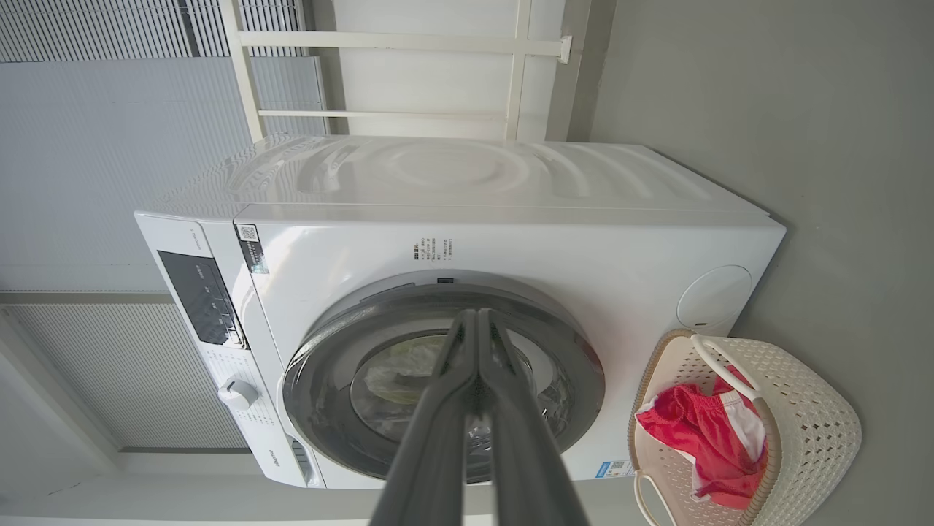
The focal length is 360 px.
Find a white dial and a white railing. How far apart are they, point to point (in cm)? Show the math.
White dial: pixel (238, 395), depth ~ 58.6 cm
White railing: pixel (516, 46), depth ~ 109.3 cm
Gap across the image ~ 107.5 cm
Depth gap = 109.3 - 58.6 = 50.7 cm
Total distance = sqrt(gap across the image**2 + depth gap**2) = sqrt(107.5**2 + 50.7**2) = 118.9 cm
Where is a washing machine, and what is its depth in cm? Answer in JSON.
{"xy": [338, 238], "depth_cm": 42.8}
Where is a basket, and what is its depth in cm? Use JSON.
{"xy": [805, 413], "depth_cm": 36.4}
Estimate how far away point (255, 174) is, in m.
0.535
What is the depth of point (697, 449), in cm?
52.2
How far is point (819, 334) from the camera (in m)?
0.424
